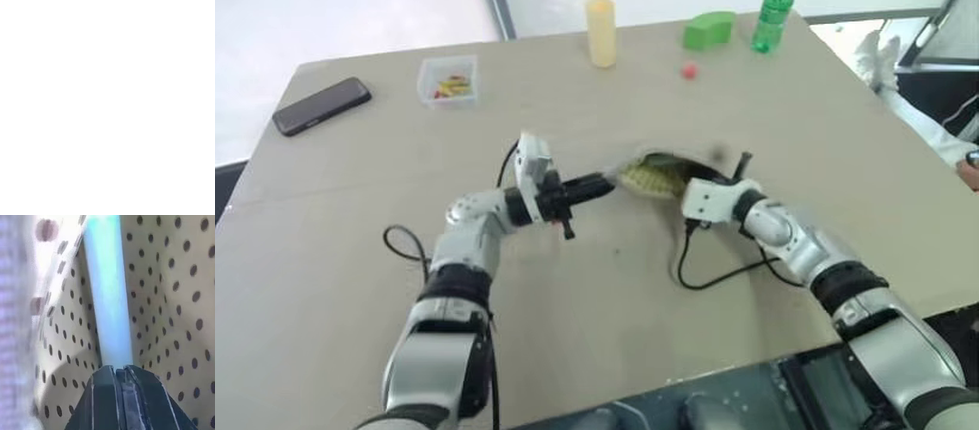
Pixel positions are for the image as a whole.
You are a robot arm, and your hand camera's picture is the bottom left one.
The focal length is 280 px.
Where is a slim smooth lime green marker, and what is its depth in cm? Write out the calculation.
Location: (109, 285)
Edge pixels: (89, 274), (124, 272)
Apparent span = sqrt((124 - 89)**2 + (274 - 272)**2) = 35 px
True span ~ 1.2 cm
Depth = focal length * true span / apparent span = 280 * 1.2 / 35 = 9.6 cm
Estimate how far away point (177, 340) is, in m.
0.099
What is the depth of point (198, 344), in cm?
8.4
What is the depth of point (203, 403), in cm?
8.0
